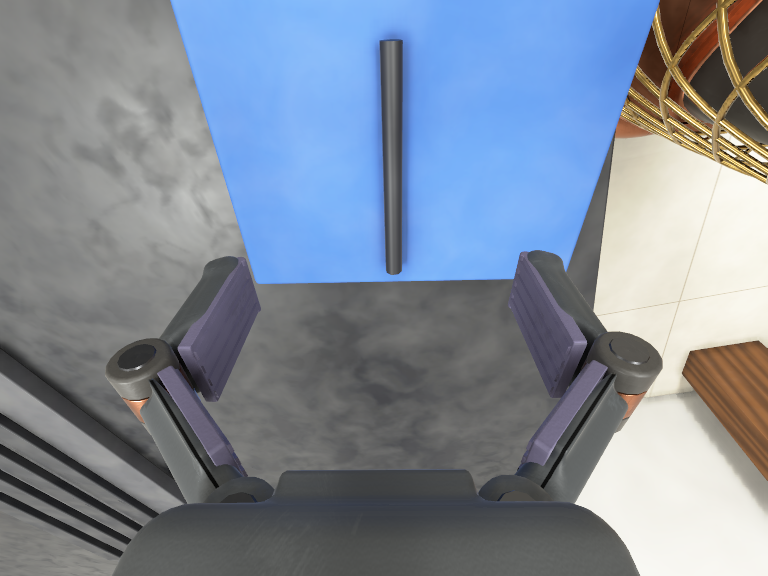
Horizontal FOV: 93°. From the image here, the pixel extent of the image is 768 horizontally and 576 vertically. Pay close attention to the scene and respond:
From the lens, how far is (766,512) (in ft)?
4.208

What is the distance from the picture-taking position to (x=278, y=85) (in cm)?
19.9

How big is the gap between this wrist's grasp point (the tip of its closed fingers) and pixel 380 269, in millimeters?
139

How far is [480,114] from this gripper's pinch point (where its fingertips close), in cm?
13.2

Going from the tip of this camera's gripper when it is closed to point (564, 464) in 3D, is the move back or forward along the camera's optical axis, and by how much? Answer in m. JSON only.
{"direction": "back", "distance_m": 0.063}

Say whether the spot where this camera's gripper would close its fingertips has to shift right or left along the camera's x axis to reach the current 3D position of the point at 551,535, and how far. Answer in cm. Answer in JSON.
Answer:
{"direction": "right", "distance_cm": 2.2}

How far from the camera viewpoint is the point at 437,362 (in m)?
0.367

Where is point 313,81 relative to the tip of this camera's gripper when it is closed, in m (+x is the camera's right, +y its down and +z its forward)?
(-0.038, -0.109, 0.062)

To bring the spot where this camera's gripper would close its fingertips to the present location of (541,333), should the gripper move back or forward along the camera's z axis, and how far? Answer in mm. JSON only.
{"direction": "back", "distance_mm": 24}

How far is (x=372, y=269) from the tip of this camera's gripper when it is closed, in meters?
0.139

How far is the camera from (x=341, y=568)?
0.150 ft

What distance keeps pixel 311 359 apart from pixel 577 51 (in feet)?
1.028

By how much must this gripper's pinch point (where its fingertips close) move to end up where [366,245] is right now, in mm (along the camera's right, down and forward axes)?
(-12, -28, 126)

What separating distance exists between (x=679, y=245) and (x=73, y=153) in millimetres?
1503

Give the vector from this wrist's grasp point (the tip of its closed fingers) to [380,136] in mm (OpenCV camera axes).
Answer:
(-2, -87, 79)

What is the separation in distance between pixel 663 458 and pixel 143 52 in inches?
78.24

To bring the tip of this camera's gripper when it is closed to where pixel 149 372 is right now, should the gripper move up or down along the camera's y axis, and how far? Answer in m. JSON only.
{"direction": "down", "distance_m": 0.023}

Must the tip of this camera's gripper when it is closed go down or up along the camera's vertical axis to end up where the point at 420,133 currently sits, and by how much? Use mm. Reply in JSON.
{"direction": "up", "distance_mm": 88}

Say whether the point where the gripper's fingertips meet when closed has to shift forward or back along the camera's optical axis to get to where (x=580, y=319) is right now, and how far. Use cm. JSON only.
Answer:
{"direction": "back", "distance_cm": 3.7}

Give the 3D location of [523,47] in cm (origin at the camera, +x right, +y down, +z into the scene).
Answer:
(7.2, -12.4, 18.9)
